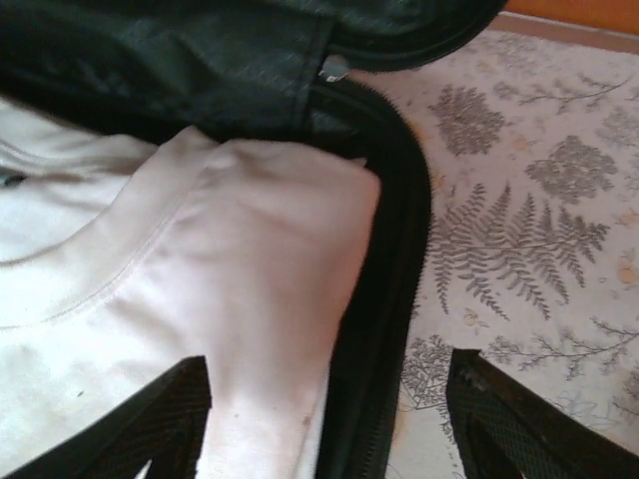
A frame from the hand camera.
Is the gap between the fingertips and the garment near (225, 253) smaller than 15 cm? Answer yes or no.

yes

